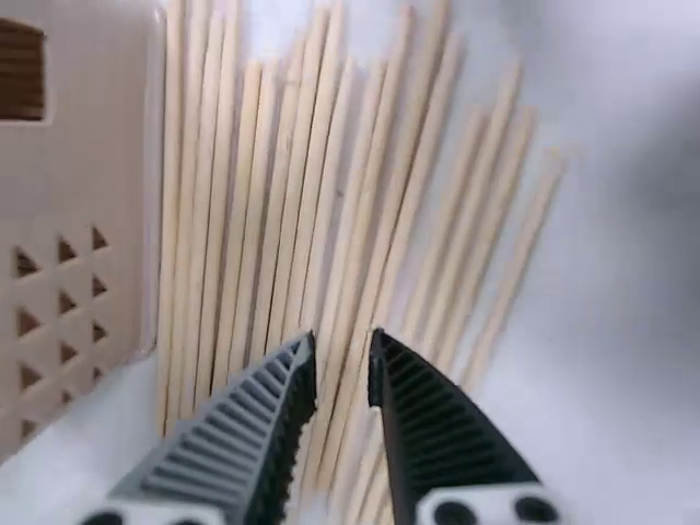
[request] Is point (158, 222) nearer than 0.4 m to the camera or not? Reply YES or NO.
[reply] YES
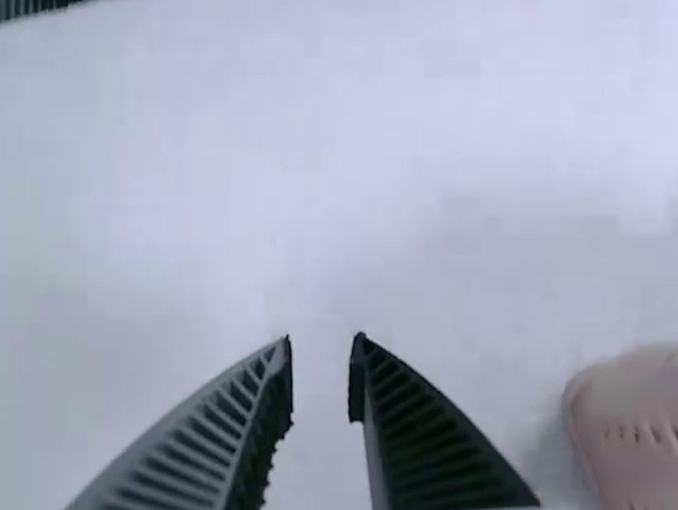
[request] Is point (60, 478) nearer than 0.53 m to the camera or not? Reply YES or NO.
[reply] YES
